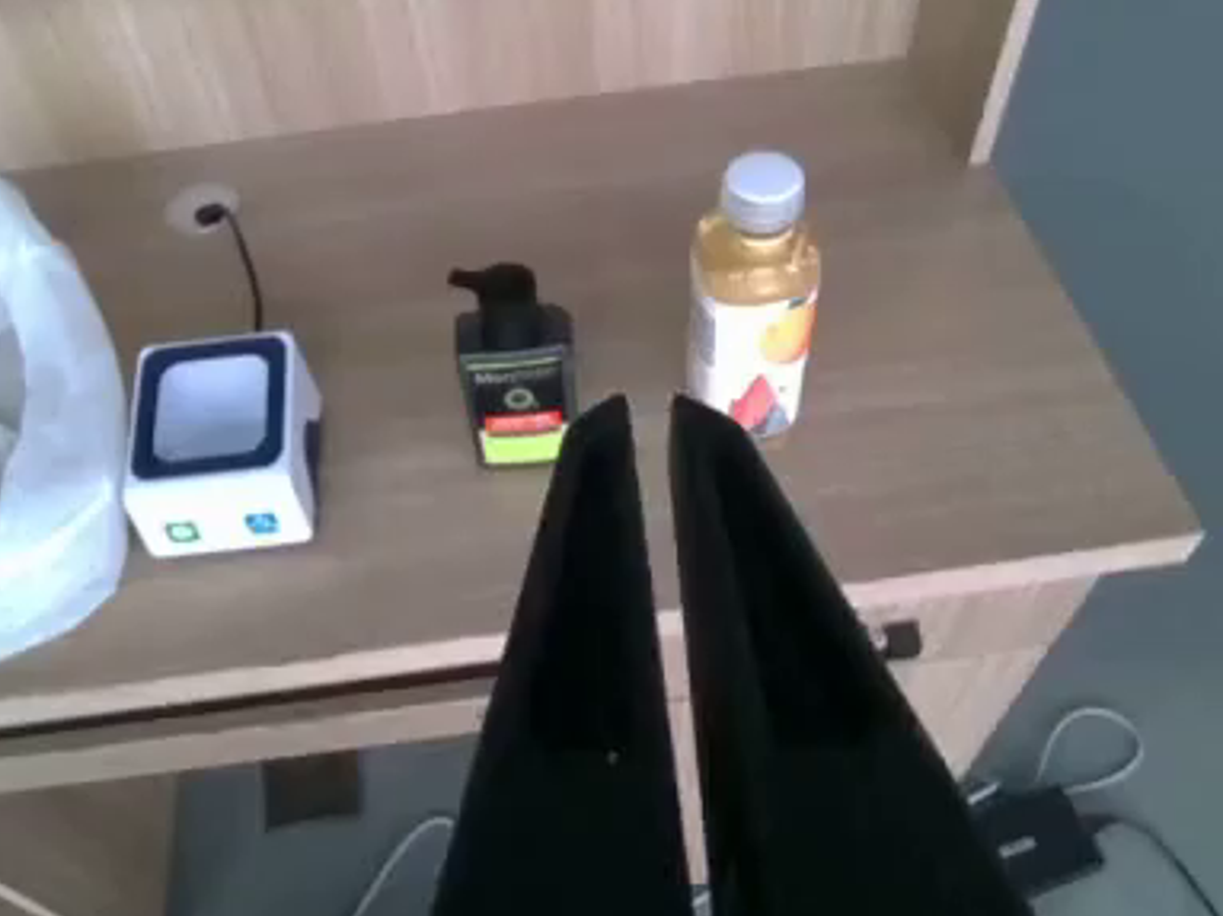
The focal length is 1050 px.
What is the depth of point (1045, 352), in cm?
66.1
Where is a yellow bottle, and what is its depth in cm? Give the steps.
Pixel: (758, 250)
Edge pixels: (695, 290), (816, 296)
Size in the image = sqrt((816 - 695)**2 + (296 - 290)**2) = 121 px
True size ~ 5.9 cm
Distance from the camera = focal length * true size / size in the image = 1050 * 5.9 / 121 = 51.2 cm
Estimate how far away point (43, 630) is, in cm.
56.4
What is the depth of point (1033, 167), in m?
1.926
